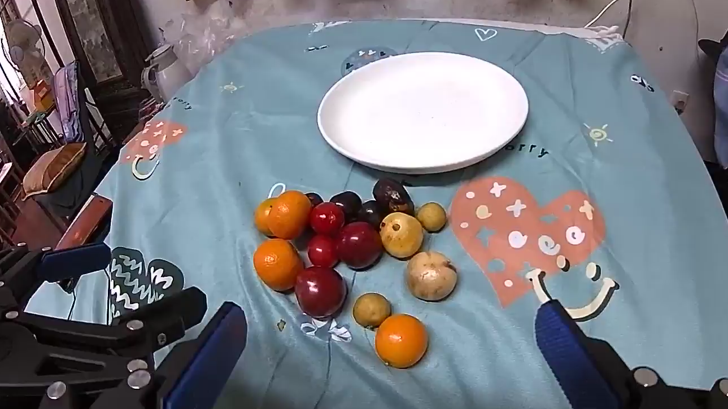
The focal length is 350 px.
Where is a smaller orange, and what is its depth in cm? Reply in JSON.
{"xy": [402, 340], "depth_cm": 22.6}
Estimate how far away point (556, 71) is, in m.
0.46
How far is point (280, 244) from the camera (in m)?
0.28
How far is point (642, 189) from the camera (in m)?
0.30
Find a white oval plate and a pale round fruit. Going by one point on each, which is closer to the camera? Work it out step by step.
White oval plate: pixel (424, 111), depth ≈ 43.2 cm
Pale round fruit: pixel (402, 231), depth ≈ 28.5 cm
Compare the depths: 28.5 < 43.2
Closer: pale round fruit
